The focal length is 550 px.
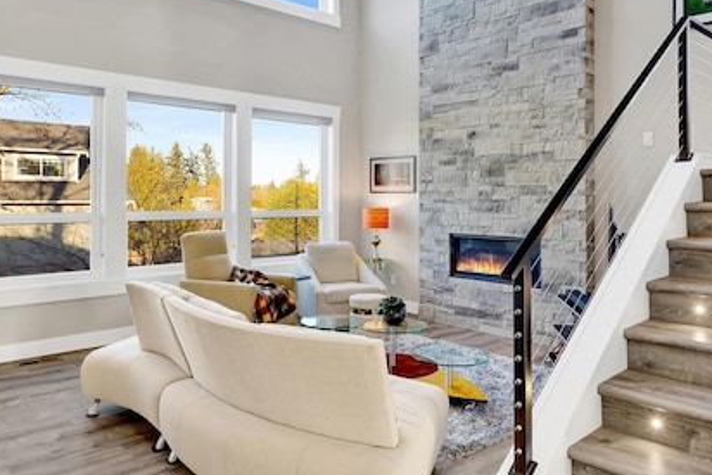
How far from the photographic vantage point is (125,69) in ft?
16.9

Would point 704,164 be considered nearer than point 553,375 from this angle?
No

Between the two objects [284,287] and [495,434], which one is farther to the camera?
[284,287]

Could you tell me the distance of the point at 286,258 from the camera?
21.7 feet

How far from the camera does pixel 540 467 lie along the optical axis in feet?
6.65

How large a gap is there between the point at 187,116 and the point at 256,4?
4.93ft

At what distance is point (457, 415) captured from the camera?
136 inches

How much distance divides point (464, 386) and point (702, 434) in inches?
68.5

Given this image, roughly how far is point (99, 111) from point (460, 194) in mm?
3699

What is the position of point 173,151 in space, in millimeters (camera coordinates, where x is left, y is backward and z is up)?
(1891, -5675, 902)

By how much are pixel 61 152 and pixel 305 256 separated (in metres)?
2.54

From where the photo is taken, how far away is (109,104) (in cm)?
508

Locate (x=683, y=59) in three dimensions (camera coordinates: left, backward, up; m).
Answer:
(-1.89, -3.16, 1.03)

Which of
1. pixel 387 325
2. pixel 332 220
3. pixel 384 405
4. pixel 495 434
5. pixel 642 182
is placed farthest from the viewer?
pixel 332 220

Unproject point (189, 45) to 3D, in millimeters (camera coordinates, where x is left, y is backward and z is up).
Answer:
(1712, -5560, 1973)

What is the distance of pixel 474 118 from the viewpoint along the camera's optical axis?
577 centimetres

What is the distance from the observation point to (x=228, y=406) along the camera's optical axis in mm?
2498

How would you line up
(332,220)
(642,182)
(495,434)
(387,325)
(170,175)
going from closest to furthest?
(495,434), (387,325), (642,182), (170,175), (332,220)

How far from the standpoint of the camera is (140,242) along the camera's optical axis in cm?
547

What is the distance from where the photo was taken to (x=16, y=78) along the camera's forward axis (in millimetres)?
4612

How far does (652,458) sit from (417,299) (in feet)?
14.9

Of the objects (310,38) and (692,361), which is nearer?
(692,361)

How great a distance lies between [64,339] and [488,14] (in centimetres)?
510
